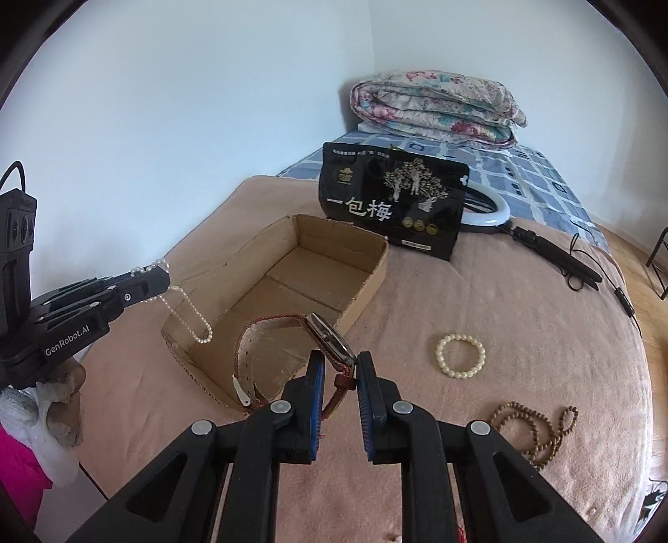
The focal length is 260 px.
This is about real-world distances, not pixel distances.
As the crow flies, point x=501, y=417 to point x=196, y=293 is 37.4 cm.
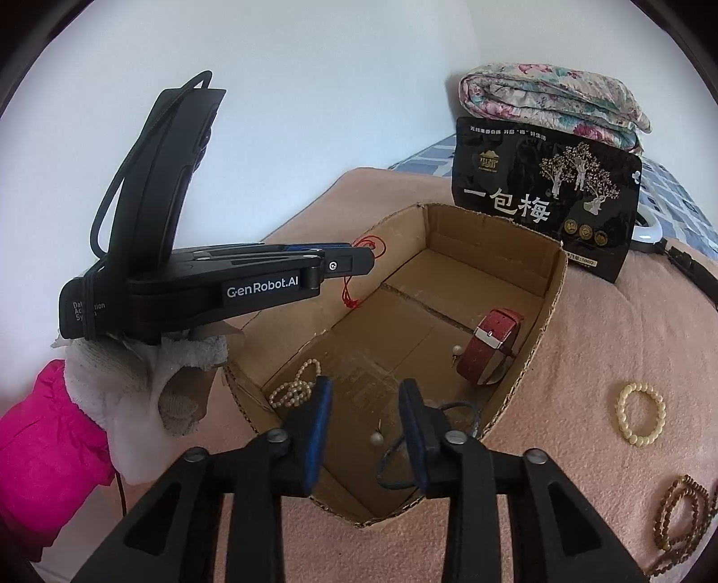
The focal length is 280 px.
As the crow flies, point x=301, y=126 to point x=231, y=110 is 14.7 cm.
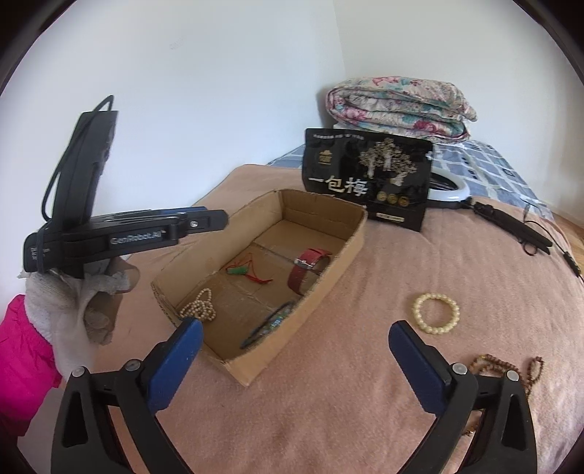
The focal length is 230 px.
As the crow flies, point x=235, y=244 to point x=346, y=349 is 22.2 cm.
